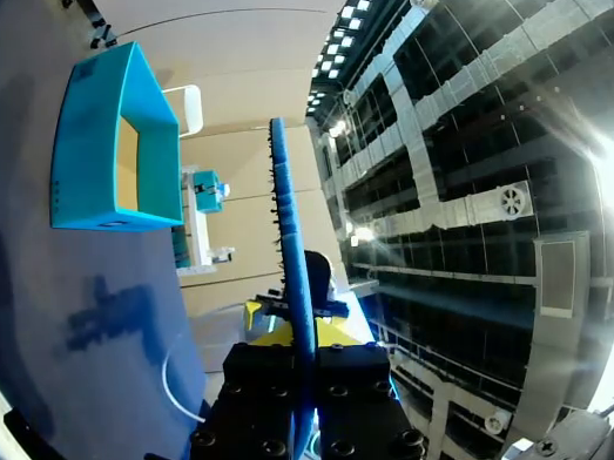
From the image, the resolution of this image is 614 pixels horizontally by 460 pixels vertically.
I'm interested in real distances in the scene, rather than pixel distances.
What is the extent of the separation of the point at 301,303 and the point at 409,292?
237.76 inches

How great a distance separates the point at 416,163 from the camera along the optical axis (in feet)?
15.08

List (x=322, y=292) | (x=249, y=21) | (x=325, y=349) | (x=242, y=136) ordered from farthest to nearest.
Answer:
(x=242, y=136)
(x=249, y=21)
(x=322, y=292)
(x=325, y=349)

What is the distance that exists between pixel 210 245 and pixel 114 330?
1886mm

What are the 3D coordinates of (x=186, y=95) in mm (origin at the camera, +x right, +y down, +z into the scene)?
(-964, -1056, 1591)

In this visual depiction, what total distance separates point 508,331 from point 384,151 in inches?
185.44

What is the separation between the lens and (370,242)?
6.58 meters

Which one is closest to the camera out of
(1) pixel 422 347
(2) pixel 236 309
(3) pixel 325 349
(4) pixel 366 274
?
(3) pixel 325 349

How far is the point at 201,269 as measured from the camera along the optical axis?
1673mm

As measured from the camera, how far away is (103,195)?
0.802 ft

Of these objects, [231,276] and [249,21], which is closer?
[249,21]

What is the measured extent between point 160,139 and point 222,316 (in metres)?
1.78

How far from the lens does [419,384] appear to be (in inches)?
193.80

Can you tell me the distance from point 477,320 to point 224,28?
17.989 ft

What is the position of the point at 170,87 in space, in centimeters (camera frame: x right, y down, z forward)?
(-127.2, -131.1, 177.3)

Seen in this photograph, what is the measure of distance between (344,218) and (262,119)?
16.291ft

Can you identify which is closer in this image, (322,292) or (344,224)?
(322,292)

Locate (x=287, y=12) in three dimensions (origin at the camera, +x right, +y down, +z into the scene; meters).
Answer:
(-0.160, -1.637, 1.332)

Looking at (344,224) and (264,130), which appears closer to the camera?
(264,130)

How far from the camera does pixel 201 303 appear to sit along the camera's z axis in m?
2.00

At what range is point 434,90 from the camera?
145.52 inches

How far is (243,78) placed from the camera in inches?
77.80

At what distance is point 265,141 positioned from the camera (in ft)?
8.40
